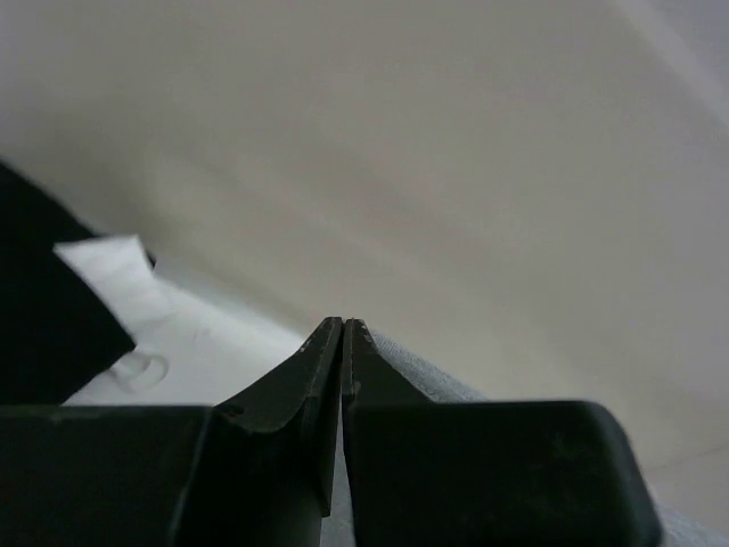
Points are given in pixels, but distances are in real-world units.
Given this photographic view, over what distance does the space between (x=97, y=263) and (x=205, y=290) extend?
0.479 feet

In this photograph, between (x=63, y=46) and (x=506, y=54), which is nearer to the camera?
(x=506, y=54)

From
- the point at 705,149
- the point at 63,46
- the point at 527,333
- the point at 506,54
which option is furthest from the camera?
the point at 527,333

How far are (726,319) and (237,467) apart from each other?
26.44 inches

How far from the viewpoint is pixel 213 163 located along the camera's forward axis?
0.485 meters

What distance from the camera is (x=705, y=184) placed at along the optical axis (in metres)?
0.412

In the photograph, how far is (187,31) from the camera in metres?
0.388

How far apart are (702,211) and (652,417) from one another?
433 mm

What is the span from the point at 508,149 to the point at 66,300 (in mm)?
446

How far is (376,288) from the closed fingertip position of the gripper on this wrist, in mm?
437

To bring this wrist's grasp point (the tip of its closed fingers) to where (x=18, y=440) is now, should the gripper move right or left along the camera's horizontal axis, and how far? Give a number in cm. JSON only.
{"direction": "left", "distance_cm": 2.0}

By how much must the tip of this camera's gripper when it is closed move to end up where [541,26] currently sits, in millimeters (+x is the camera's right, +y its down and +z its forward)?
(149, -214, 193)

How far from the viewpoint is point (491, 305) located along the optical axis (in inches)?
22.70

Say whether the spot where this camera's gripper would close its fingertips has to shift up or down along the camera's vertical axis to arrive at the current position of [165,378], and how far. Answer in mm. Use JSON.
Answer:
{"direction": "down", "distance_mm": 95}

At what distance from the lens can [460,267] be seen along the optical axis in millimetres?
535

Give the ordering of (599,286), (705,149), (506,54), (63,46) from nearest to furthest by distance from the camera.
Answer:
(506,54)
(705,149)
(63,46)
(599,286)

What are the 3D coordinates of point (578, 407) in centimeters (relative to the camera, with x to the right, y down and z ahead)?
(1.7, 1.0, 3.3)

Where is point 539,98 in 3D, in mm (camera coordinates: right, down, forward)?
(158, -156, 380)

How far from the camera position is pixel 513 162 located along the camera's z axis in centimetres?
42.6

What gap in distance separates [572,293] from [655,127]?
0.217 metres

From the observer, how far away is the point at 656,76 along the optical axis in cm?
35.6

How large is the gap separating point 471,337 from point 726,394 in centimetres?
38.7

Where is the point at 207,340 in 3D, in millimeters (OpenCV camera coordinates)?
(-186, 76, 556)

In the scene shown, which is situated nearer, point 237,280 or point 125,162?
point 125,162

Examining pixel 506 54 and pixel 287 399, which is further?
pixel 506 54

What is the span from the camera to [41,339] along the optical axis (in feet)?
1.328

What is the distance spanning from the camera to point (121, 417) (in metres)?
0.033
